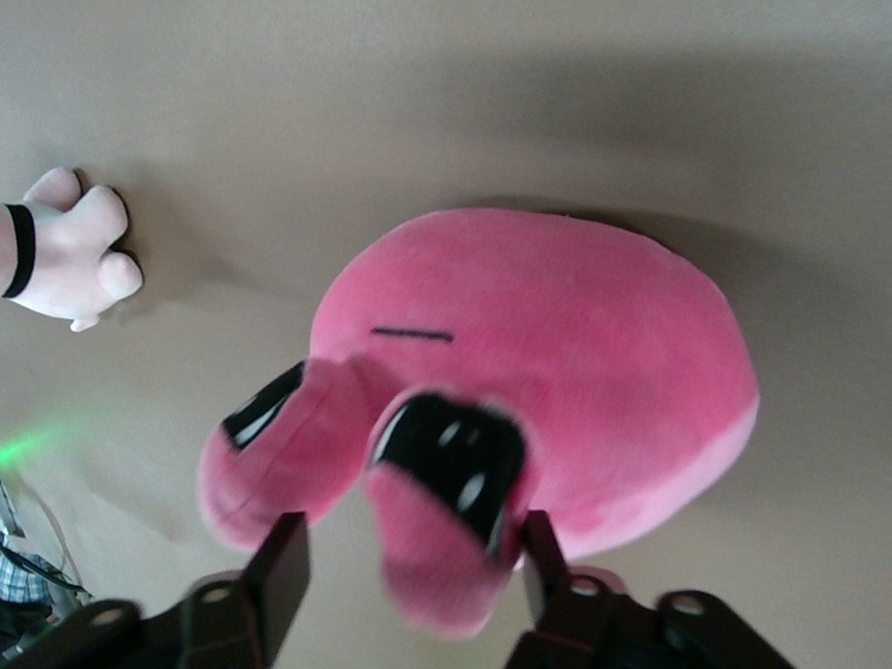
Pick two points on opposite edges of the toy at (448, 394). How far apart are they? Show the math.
True size ≈ 13.3 cm
Edge pixels: (326, 296), (629, 540)
Size in pixels = √((629 − 326)² + (540 − 296)²) = 389 px
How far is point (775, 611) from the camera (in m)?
0.296
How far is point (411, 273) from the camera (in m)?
0.185
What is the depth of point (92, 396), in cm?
62.1
